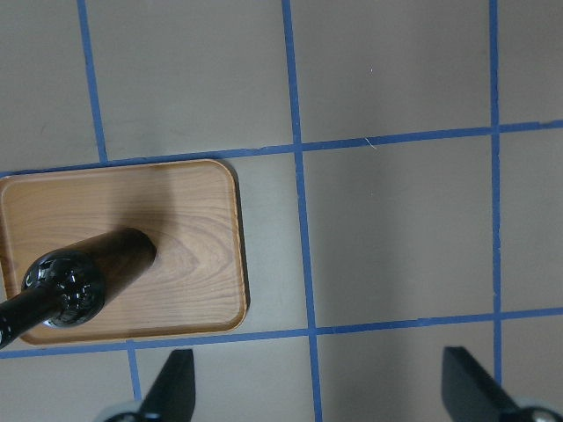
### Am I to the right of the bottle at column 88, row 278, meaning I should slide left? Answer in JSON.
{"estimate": true}

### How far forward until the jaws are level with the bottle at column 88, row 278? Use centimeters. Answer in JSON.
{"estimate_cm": 19.9}

